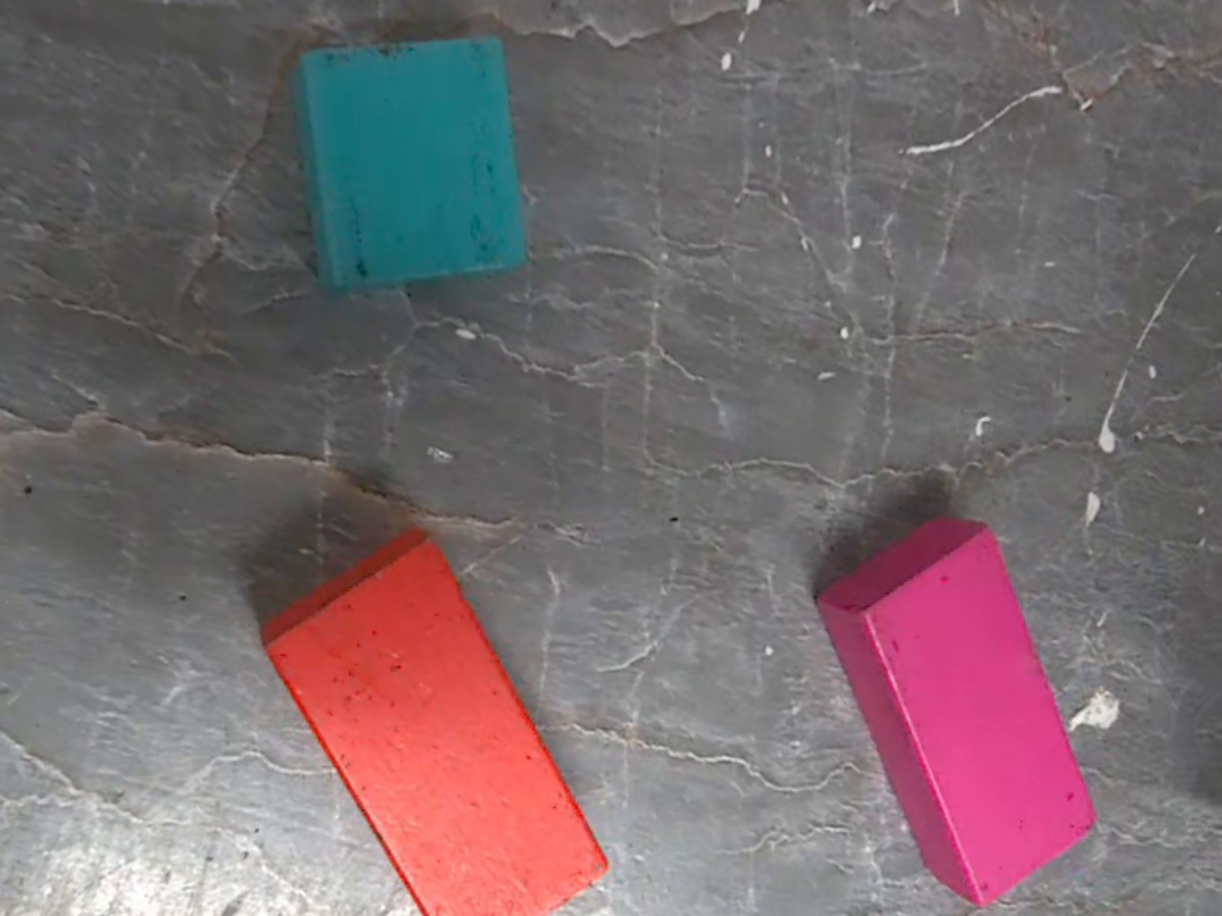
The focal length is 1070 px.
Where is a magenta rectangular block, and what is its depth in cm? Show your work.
Location: (956, 717)
Edges: (894, 542), (1031, 873)
Size in the image = √((1031 - 894)² + (873 - 542)²) = 358 px
True size ≈ 6.3 cm
Distance from the camera = focal length · true size / size in the image = 1070 · 6.3 / 358 = 18.8 cm
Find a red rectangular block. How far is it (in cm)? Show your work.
Location: (428, 748)
Edges: (355, 799), (518, 702)
Size in the image = √((518 - 355)² + (799 - 702)²) = 190 px
True size ≈ 2.9 cm
Distance from the camera = focal length · true size / size in the image = 1070 · 2.9 / 190 = 16.3 cm
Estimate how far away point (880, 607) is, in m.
0.181
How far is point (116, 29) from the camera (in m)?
0.154
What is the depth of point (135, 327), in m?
0.160
